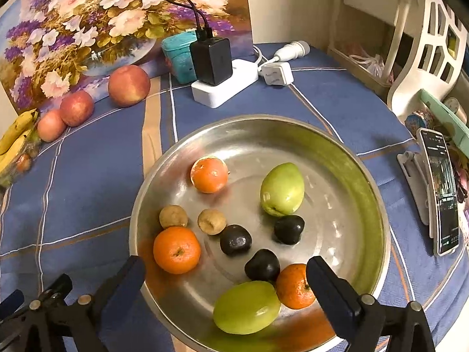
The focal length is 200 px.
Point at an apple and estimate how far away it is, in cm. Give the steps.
Location: (282, 193)
Opposite edges: (260, 189), (304, 189)
Span in pixels = 304 - 260 = 44 px
Real span ~ 3.8 cm
Distance = focal length * real span / span in pixels = 200 * 3.8 / 44 = 17.3 cm
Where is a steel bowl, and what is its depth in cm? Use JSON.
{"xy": [342, 209], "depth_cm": 17.9}
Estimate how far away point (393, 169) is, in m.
0.196
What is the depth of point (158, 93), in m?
0.300
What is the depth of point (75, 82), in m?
0.278
